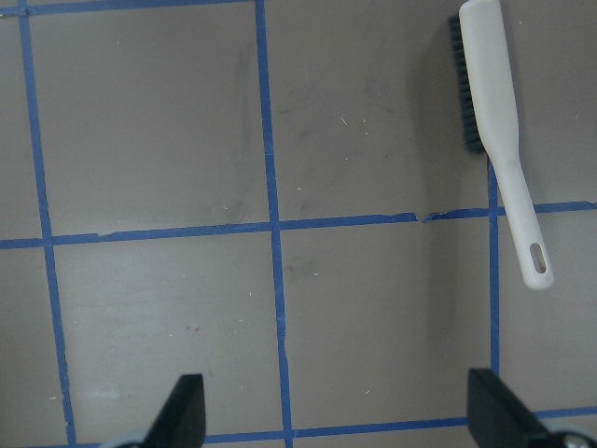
Would moving the gripper 0.1m in its pointing direction leave it still before the brush handle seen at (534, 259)? Return a boolean.
True
To get the tool pointing straight at the brush handle, which way do I go and by how much? Answer in meters. No need to be exact. Answer in a sentence.
Shift 0.20m right and 0.00m up.
